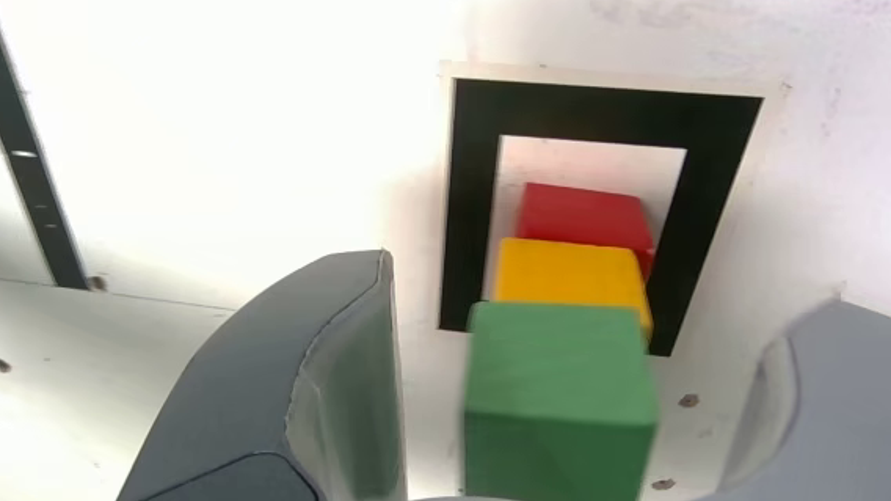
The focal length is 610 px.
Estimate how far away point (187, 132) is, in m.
0.237
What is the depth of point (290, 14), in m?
0.204
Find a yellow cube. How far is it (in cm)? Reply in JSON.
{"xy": [537, 272], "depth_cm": 17.9}
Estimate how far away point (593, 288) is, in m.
0.171
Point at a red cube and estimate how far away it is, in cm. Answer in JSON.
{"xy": [557, 214], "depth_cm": 20.5}
